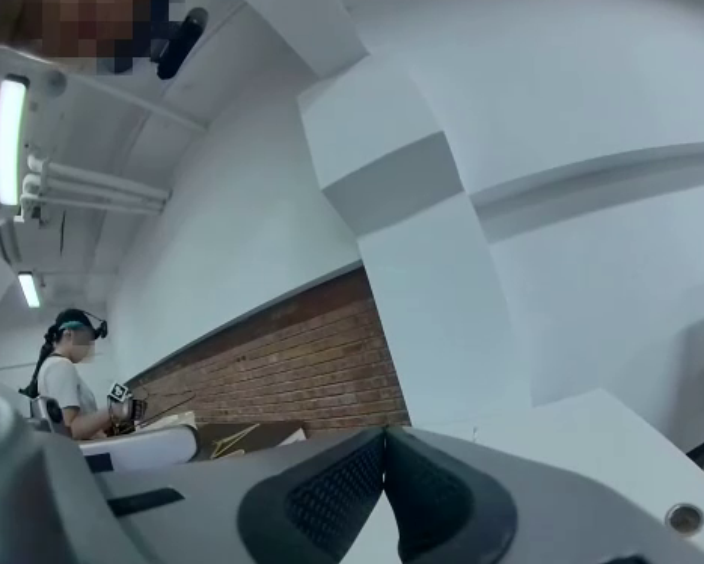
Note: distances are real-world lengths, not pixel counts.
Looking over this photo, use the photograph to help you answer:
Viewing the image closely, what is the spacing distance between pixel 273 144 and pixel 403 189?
2.953ft

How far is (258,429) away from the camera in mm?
1145

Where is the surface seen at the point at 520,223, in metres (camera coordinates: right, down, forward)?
(0.612, -0.233, 0.698)

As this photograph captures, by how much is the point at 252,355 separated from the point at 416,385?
3.445ft

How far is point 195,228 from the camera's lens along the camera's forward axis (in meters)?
1.49

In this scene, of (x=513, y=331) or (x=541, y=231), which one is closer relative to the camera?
(x=513, y=331)

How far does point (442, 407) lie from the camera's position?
62.2 centimetres

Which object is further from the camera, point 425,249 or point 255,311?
point 255,311

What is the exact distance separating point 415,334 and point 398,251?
0.28 meters

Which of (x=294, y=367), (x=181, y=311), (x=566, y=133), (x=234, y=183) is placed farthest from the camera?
(x=181, y=311)

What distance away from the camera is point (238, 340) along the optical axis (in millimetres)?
1376

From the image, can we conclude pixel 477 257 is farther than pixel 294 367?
No

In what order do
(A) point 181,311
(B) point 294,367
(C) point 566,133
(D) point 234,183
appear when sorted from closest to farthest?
1. (C) point 566,133
2. (B) point 294,367
3. (D) point 234,183
4. (A) point 181,311

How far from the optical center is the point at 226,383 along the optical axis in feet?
4.74

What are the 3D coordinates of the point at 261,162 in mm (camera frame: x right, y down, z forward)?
(-509, -666, 1192)

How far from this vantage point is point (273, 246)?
1.08 meters

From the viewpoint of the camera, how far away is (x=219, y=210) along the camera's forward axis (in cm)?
134.4

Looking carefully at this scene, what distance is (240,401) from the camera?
53.77 inches

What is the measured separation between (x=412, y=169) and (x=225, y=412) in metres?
1.90

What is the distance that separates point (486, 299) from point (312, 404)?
981 millimetres

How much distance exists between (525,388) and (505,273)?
0.41 meters

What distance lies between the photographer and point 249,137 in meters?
1.28

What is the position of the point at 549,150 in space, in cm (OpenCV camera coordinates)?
(62.3, -46.2, 53.7)
